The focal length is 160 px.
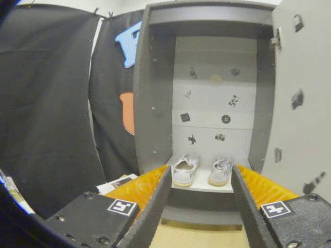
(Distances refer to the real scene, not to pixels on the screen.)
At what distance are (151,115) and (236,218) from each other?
549mm

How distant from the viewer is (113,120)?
3.347 ft

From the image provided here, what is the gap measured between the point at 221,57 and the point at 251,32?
190 mm

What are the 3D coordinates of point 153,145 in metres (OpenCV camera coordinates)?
(-0.043, 0.085, 0.519)

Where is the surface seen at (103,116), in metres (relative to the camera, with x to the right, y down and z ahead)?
(-0.447, -0.050, 1.039)

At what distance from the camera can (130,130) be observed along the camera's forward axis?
0.990 m

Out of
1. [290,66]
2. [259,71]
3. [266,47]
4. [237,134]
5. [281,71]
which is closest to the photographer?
[290,66]

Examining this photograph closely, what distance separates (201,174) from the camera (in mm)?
535

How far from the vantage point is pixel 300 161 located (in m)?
0.187

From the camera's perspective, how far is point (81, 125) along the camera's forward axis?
1.006 meters

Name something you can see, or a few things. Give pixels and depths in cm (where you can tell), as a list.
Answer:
- light wood floor [188, 243]
- shoe cabinet [152, 91]: 48.3 cm

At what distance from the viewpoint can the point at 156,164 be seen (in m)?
0.543

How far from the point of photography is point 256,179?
110 millimetres

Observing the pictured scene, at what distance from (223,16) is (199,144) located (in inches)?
22.35

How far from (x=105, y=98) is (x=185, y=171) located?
32.85 inches

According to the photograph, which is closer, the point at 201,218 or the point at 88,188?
the point at 201,218

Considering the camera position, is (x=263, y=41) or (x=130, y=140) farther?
(x=130, y=140)

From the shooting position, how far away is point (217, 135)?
2.057 ft
